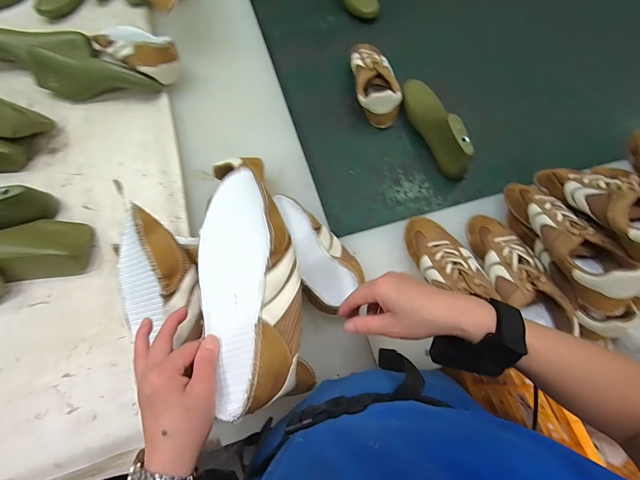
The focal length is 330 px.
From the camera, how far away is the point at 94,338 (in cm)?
52.7

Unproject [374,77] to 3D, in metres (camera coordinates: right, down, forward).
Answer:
(0.116, -0.346, 0.706)

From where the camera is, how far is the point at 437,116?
646 millimetres

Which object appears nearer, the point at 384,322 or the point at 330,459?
the point at 330,459

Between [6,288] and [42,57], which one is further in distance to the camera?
[42,57]

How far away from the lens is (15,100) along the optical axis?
27.46 inches

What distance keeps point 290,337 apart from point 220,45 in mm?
717

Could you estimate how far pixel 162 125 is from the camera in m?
0.669

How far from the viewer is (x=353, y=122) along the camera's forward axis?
73.1 cm

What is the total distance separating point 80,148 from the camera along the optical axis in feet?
2.151

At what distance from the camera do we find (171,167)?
0.632 metres

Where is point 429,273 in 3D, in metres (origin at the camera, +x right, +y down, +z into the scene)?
(0.166, 0.050, 0.503)

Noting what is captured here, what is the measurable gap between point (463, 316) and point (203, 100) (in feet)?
2.150

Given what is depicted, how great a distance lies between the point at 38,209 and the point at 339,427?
615mm

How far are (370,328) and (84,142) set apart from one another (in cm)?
66.9

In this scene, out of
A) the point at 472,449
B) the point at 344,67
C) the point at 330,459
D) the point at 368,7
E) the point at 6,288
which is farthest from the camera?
the point at 368,7

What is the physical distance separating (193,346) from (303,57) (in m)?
0.712

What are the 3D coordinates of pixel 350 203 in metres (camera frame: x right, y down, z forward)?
(0.061, -0.073, 0.660)

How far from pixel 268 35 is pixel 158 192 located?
493 mm

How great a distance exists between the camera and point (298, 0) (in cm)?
92.1

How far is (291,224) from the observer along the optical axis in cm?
55.1

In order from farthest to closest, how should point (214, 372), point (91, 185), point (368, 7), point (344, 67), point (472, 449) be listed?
point (368, 7) → point (344, 67) → point (91, 185) → point (214, 372) → point (472, 449)

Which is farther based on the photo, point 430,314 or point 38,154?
point 38,154
